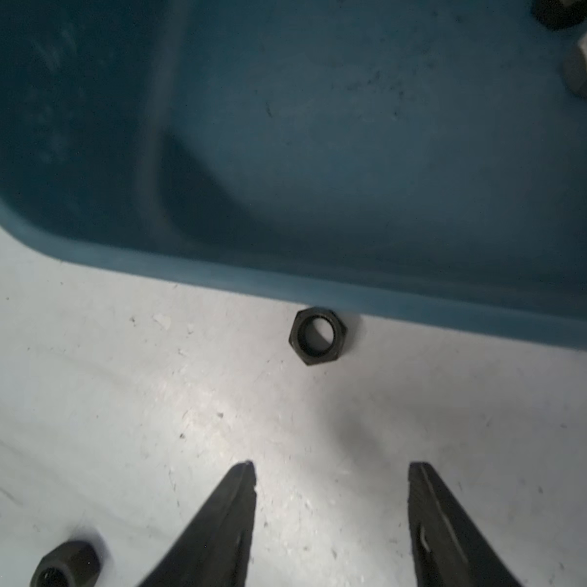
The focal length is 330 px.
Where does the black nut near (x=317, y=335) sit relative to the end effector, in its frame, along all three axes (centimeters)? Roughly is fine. left 1 centimetre, up 1 centimetre and forward 5 centimetres
